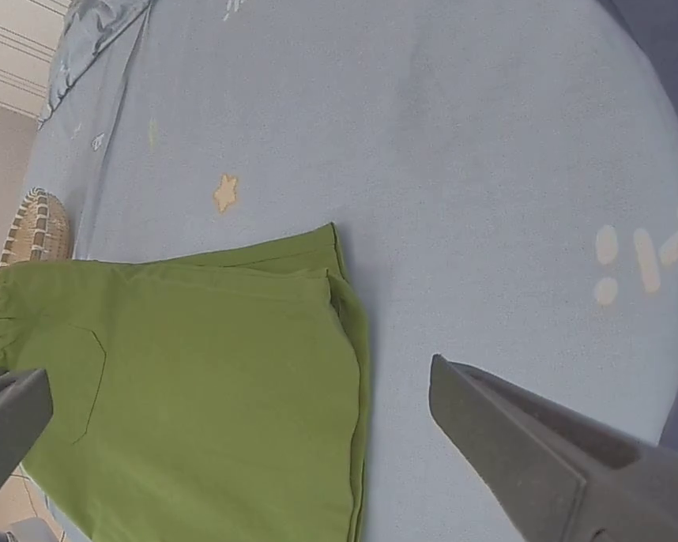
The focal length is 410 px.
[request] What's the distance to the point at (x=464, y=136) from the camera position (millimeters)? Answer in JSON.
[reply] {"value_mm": 222}
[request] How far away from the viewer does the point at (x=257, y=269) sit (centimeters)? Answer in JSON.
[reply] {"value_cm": 30.0}
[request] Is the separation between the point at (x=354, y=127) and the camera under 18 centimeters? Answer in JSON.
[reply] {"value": false}
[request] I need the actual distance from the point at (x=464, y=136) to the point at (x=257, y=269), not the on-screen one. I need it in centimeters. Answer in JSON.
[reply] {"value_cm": 16.8}
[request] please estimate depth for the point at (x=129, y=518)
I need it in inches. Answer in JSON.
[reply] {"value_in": 12.4}
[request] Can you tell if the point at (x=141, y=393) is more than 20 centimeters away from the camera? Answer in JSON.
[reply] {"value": true}
